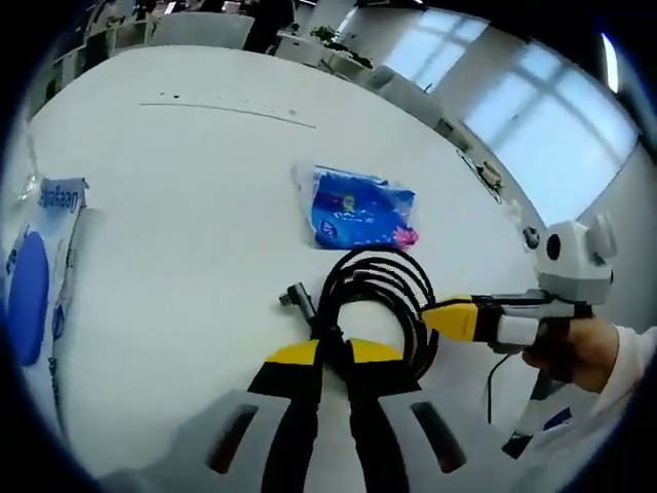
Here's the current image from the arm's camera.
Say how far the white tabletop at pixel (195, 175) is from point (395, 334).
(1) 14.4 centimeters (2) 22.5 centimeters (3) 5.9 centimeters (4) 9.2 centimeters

(2)

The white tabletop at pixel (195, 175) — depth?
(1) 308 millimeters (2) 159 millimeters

(2)

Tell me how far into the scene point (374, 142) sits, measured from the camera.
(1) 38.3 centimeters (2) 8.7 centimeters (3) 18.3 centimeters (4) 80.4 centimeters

(1)

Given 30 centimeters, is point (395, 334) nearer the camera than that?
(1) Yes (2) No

(1)

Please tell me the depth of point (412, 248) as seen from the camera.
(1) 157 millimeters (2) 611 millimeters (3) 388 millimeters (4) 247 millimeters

(4)

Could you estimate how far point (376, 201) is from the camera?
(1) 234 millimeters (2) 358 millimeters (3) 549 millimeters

(1)

